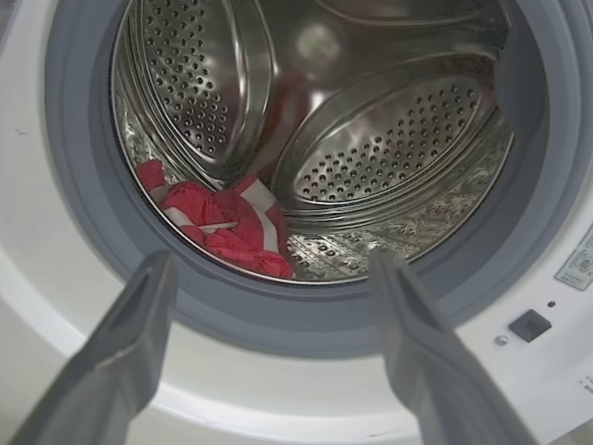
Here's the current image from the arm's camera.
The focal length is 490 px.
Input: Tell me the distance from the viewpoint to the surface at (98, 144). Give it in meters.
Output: 0.345
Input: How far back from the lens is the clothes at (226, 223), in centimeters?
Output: 57.9
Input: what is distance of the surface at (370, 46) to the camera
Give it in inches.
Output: 25.5
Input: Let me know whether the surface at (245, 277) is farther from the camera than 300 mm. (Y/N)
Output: Y
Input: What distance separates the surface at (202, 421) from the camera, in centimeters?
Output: 42.4
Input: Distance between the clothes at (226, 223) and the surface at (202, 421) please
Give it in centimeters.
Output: 23.2
